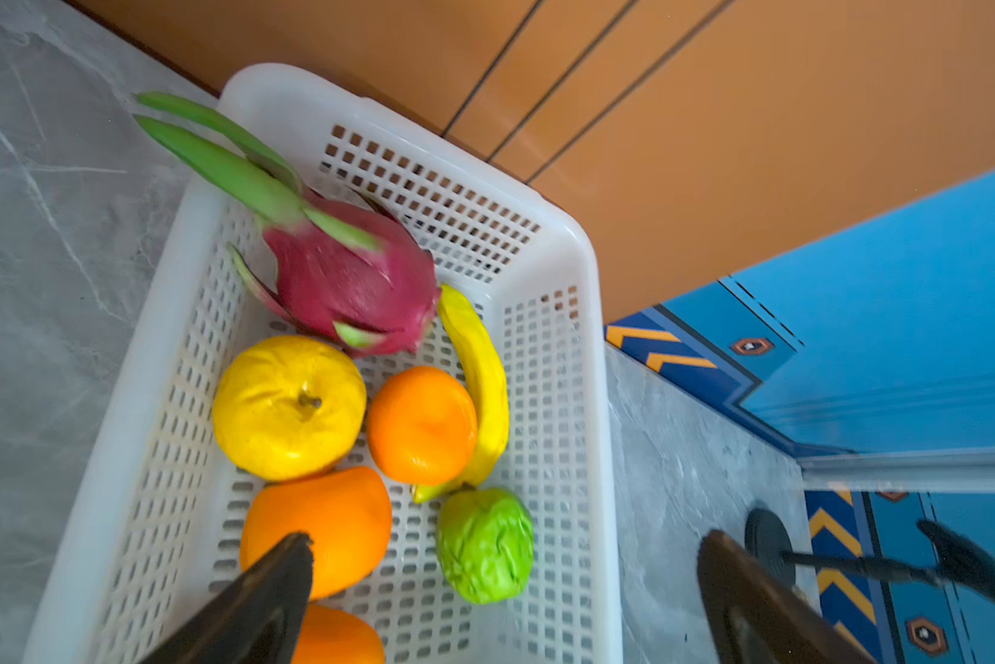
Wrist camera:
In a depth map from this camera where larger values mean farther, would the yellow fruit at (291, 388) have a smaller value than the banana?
yes

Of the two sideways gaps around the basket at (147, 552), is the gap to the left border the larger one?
no

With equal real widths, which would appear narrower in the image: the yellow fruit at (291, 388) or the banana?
the banana

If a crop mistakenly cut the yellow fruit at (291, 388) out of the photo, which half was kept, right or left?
right

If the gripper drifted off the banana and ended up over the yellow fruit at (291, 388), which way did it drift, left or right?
left

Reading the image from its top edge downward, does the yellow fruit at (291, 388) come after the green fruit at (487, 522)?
no

